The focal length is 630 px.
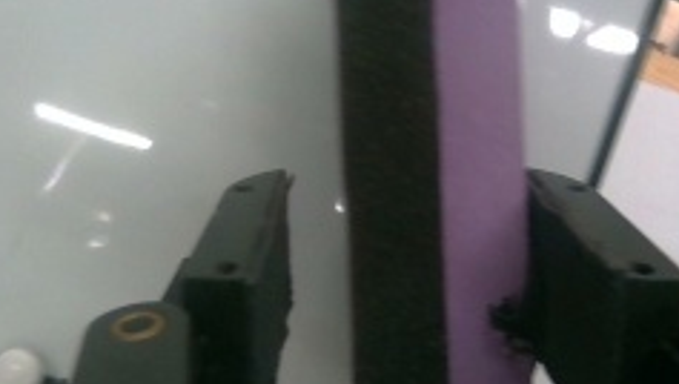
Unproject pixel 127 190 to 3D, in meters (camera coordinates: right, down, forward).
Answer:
(-0.049, 0.000, 0.145)

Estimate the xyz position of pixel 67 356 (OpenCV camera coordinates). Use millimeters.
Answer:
(-64, 39, 148)

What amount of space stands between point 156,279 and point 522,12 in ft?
0.342

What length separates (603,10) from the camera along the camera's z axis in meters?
0.140

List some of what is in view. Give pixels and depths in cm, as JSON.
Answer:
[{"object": "eraser", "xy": [431, 130], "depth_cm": 8.6}]

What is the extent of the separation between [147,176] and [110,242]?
0.059 feet

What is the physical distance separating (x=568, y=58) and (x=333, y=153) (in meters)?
0.058

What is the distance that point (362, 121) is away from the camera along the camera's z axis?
0.086 metres

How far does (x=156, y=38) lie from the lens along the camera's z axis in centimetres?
14.2

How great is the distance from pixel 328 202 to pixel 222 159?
26 mm

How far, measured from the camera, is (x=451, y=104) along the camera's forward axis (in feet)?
0.281

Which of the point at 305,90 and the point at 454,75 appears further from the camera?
the point at 305,90

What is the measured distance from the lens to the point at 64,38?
0.471 ft

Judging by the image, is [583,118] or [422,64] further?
[583,118]

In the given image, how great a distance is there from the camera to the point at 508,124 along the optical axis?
0.286 ft

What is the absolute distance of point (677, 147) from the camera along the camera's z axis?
1.106 feet

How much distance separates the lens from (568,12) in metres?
0.140
